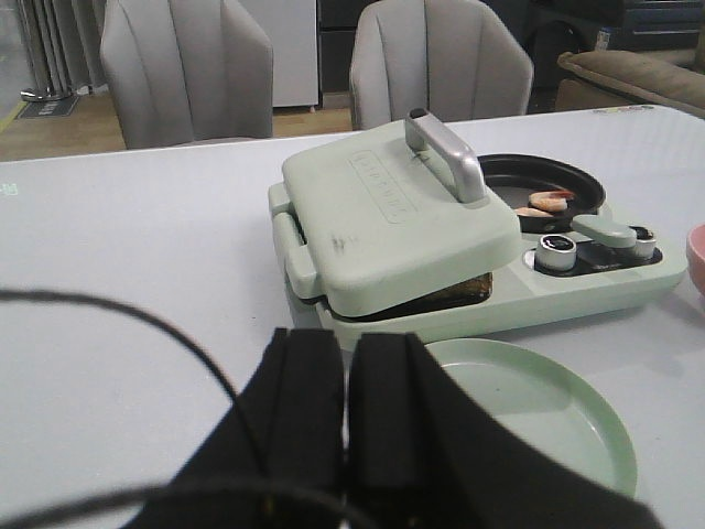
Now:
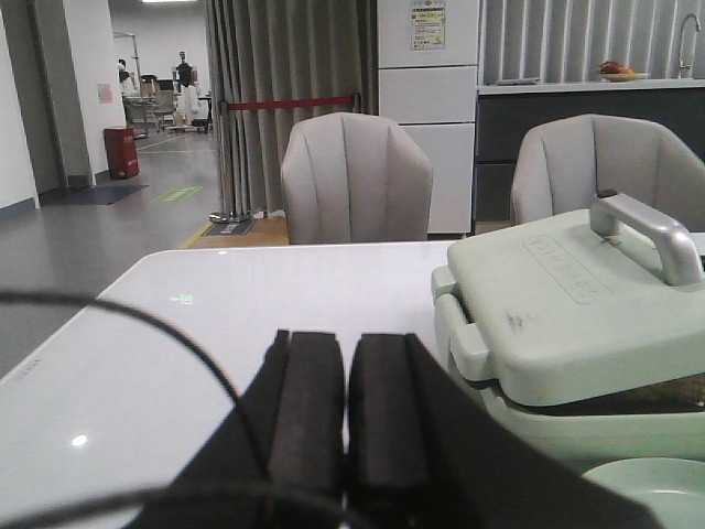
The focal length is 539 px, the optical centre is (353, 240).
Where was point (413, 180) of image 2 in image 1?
[253, 58]
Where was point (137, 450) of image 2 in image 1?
out of view
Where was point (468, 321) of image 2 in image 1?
[302, 241]
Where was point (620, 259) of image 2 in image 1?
[427, 176]
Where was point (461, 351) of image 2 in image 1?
[294, 273]
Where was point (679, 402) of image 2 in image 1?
[465, 296]
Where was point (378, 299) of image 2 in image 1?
[221, 209]
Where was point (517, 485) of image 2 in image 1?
on the gripper
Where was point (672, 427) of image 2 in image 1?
[459, 316]
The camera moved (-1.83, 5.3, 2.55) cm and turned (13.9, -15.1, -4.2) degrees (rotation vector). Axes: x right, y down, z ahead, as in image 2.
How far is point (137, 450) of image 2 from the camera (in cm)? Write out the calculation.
Same point in image 1: out of view, so can't triangulate
Estimated depth: about 42.2 cm
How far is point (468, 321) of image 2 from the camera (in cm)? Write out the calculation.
Same point in image 1: (302, 241)
Lens distortion: small
With the camera's turn undone = (302, 241) rotated by (-13.9, 15.1, 4.2) degrees = (441, 377)
Disparity in y = 377 - 321 = 56 px
Pixels from centre = 377 - 240 = 137 px
Depth = (focal length * move down - pixels from centre * move ahead) / disparity = (539 * 5.3 - 137 * 2.55) / 56 = (2856.7 - 349.35) / 56 = 2507.35 / 56 = 44.8 cm
